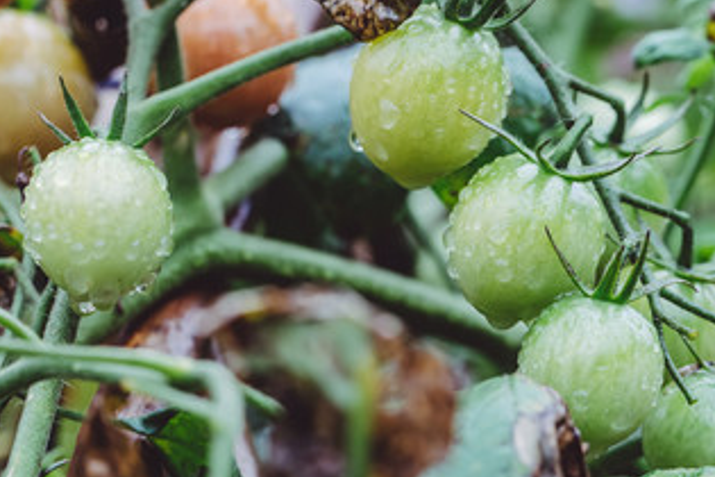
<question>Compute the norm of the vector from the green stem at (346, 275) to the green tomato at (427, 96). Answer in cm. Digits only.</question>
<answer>8.3</answer>
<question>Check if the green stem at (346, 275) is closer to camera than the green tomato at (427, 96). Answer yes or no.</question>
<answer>No</answer>
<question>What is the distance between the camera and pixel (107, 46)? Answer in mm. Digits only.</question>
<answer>366</answer>
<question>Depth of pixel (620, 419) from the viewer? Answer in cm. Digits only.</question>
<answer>27.9</answer>
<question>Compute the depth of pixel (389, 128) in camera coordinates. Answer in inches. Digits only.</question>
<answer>11.4</answer>
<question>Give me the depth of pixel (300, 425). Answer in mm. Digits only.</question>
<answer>237</answer>
